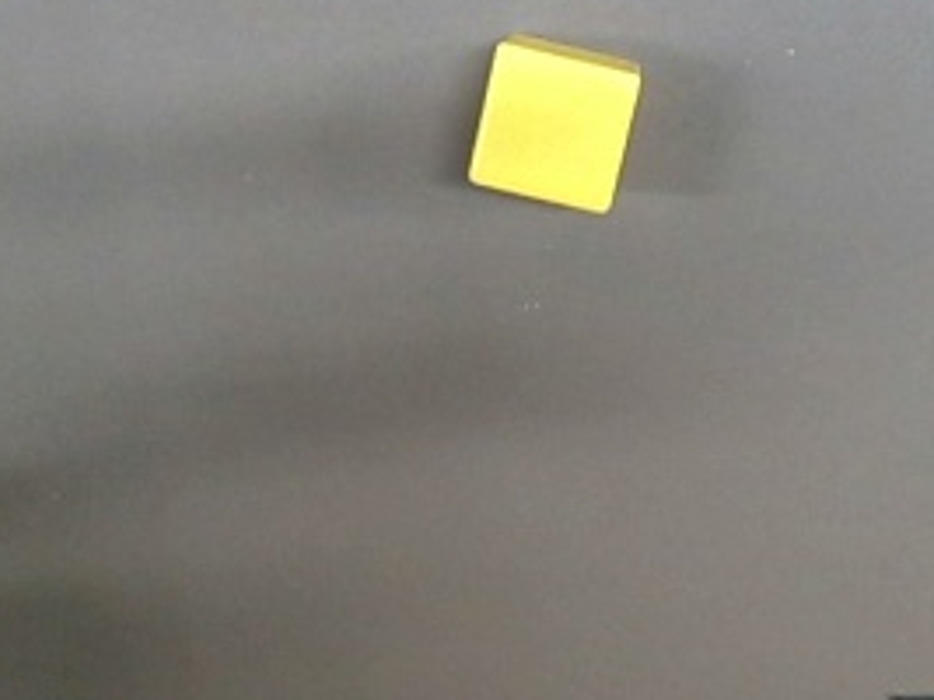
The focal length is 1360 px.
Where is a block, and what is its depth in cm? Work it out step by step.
Location: (557, 103)
Endpoints: (536, 196), (573, 50)
Apparent size = √((573 - 536)² + (196 - 50)²) = 151 px
True size ≈ 5.1 cm
Distance from the camera = focal length × true size / apparent size = 1360 × 5.1 / 151 = 45.9 cm
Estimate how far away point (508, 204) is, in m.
0.52
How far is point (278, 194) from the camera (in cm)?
52.2
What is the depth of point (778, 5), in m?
0.50
